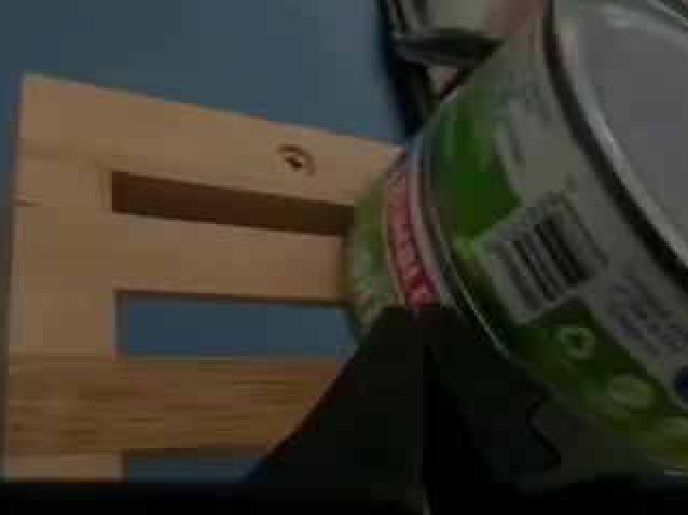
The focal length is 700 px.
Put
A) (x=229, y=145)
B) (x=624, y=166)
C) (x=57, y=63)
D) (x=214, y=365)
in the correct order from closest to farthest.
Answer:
(x=624, y=166) → (x=214, y=365) → (x=229, y=145) → (x=57, y=63)

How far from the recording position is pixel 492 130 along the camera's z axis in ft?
0.361

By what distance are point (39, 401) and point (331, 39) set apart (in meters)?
0.393

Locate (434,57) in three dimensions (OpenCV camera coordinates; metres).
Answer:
(0.063, -0.140, 0.480)

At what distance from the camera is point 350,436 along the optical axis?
67 mm

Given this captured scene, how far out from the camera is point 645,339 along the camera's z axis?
98 mm

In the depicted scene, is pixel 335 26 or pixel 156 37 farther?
pixel 335 26

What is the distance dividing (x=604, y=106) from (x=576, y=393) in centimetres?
4.3

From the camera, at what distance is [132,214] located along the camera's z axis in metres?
0.135

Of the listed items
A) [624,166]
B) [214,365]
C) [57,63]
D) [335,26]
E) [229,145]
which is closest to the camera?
[624,166]

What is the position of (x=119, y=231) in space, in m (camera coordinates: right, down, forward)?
(-0.039, -0.005, 0.121)

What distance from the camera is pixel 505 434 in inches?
2.64

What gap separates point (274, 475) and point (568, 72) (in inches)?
2.86

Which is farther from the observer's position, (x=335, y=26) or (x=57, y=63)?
(x=335, y=26)

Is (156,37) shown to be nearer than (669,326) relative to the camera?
No

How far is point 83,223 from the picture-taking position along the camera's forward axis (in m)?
0.119

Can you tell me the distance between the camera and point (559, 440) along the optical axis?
6.6 centimetres

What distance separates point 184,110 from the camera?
0.143 meters

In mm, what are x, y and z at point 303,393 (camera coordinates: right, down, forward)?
(-7, 24, 124)

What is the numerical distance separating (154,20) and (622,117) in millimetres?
340

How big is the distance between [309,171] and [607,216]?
0.075m

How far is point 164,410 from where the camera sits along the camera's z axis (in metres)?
0.110

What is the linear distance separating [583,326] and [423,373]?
0.103 ft
